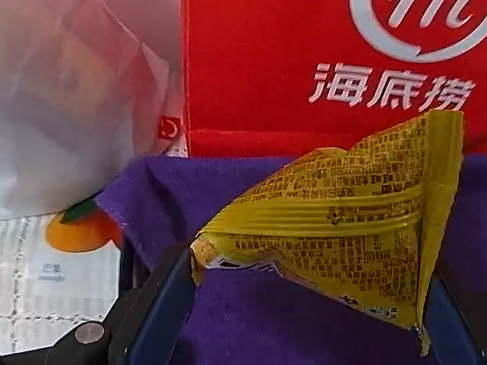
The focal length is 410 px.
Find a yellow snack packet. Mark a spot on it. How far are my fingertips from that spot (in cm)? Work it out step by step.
Where the fingertips would meet: pixel (301, 253), depth ≈ 13.1 cm
Yellow snack packet: pixel (352, 223), depth ≈ 9.8 cm
Forward = object depth - fingertip depth = 9.8 - 13.1 = -3.3 cm
Right of the fingertips ≈ 1.2 cm
Down from the fingertips ≈ -1.6 cm
Straight-line distance = √(forward² + right² + down²) = √((-3.3)² + 1.2² + (-1.6)²) = 3.9 cm
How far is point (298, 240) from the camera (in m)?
0.100
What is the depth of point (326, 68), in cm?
20.3
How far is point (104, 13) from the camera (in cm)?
20.0
